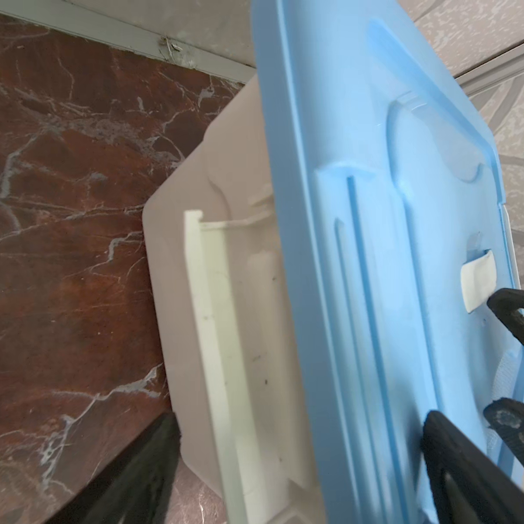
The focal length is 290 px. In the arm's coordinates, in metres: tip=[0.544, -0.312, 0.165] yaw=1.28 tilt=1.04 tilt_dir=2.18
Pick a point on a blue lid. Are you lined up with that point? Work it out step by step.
Blue lid: at (385, 164)
Where the gripper would land if lowered straight down: (298, 430)
Offset right in the image ~ 0.003 m
Offset up in the image ~ 0.076 m
Image right, in the arm's axes = (cos(yaw), sin(yaw)) = (cos(1.28), sin(1.28)) = (0.287, 0.958)
Image up, in the arm's axes = (-sin(yaw), cos(yaw)) = (-0.958, 0.287)
Move = offset right * image right + offset up * image up = 0.003 * (0.287, 0.958) + 0.076 * (-0.958, 0.287) = (-0.072, 0.025) m
Goal = tip + move = (0.544, -0.312) + (-0.072, 0.025) = (0.472, -0.287) m
Length of the move = sqrt((-0.072)**2 + 0.025**2) = 0.076 m
Lined up (within 0.02 m)? 0.076 >= 0.02, so no
